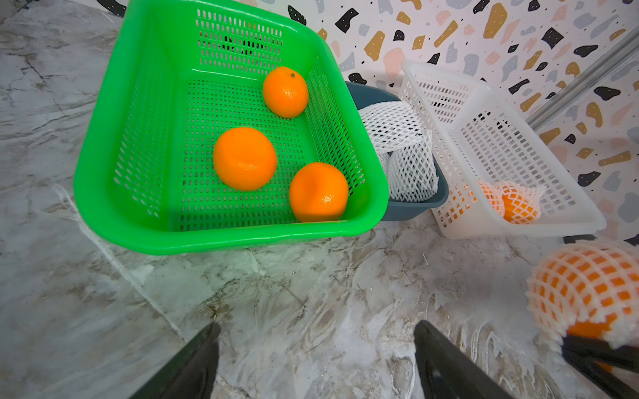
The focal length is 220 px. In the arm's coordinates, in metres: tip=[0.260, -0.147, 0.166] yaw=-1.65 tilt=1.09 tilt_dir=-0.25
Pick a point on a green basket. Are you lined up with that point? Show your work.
Green basket: at (103, 193)
Spot straight below the gripper: (265, 353)
Error right in the image ~ -0.138 m
Error up in the image ~ 0.087 m
Image right, in the arm's axes = (cos(yaw), sin(yaw)) = (cos(-1.65), sin(-1.65)) = (-0.079, -0.997)
Image up, in the arm's axes = (-sin(yaw), cos(yaw)) = (0.997, -0.079)
Move = error right * image right + error up * image up = -0.138 * (-0.079, -0.997) + 0.087 * (0.997, -0.079) = (0.098, 0.131) m
Target = tip + move = (0.260, -0.147) + (0.098, 0.131) = (0.358, -0.016) m
Distance to move = sqrt(0.098**2 + 0.131**2) = 0.164 m
Lined up (within 0.02 m)? 0.164 >= 0.02, so no
